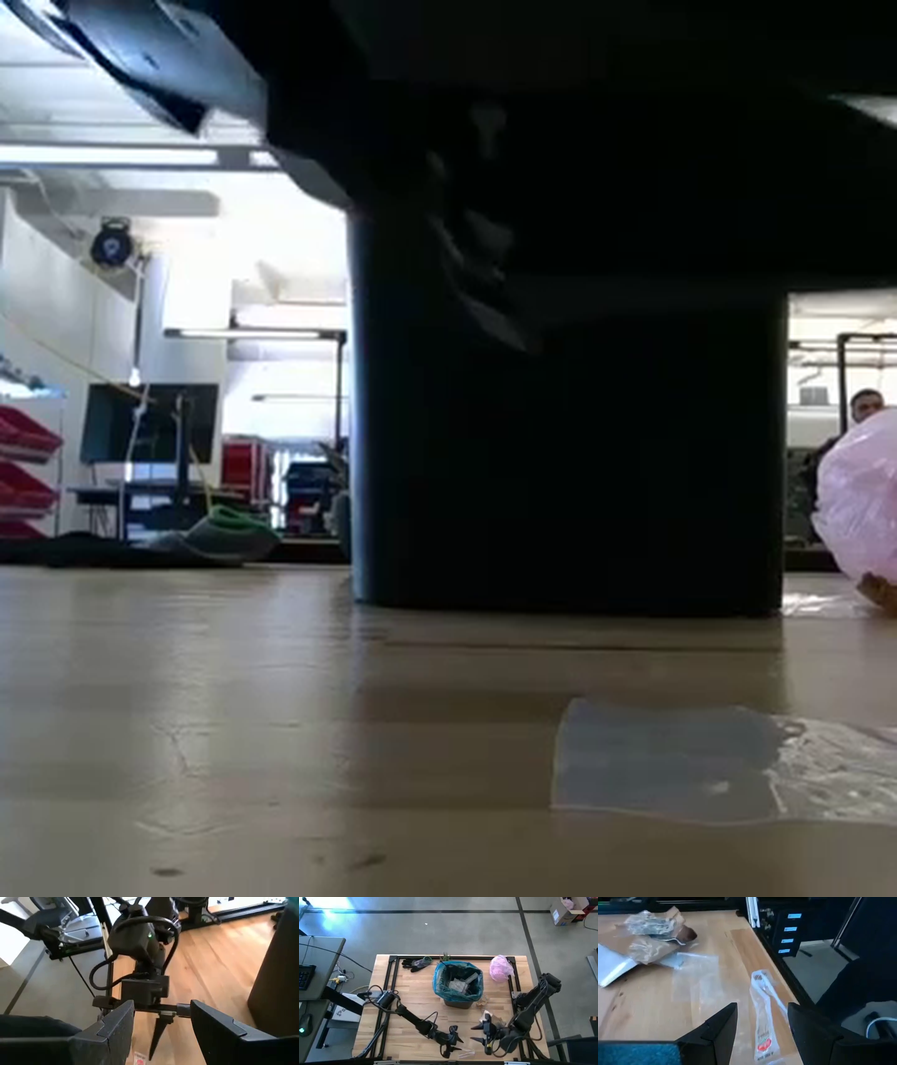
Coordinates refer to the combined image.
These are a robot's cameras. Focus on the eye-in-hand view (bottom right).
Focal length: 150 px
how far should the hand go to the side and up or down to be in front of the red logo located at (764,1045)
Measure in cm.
0.6 right and 5.5 down

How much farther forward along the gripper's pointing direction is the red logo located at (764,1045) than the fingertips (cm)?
2.3

